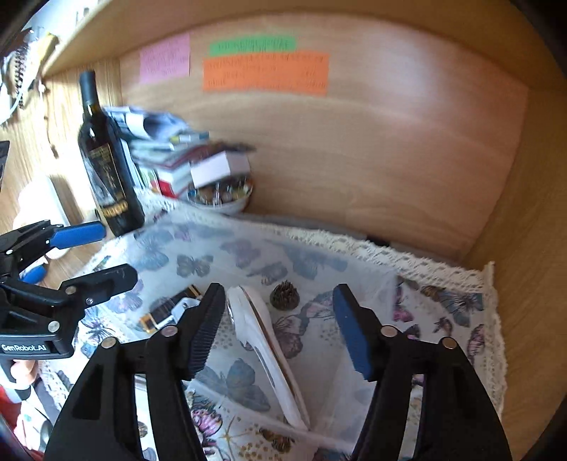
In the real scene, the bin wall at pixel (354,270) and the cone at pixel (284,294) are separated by 108 mm, point to point.
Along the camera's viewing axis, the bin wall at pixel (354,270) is 276 mm out.
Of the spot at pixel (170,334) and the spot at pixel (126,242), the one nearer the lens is the spot at pixel (170,334).
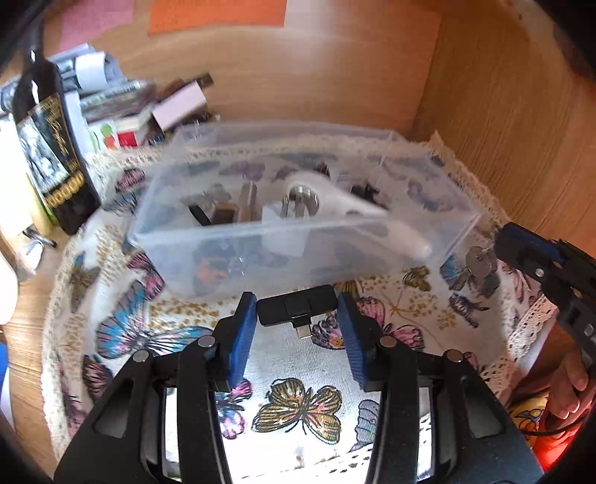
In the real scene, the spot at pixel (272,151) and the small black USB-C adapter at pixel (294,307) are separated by 255 mm, point to point.
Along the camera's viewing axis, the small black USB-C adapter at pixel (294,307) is 114 mm out.
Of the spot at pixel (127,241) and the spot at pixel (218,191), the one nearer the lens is the spot at pixel (127,241).
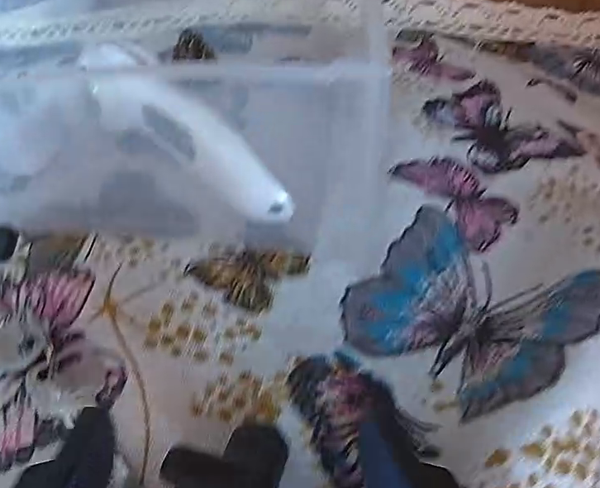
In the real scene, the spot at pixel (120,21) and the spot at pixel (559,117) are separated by 302 mm, point to point.
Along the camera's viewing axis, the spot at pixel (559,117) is 246 mm out.
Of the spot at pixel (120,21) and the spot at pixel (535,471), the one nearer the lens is the spot at pixel (535,471).
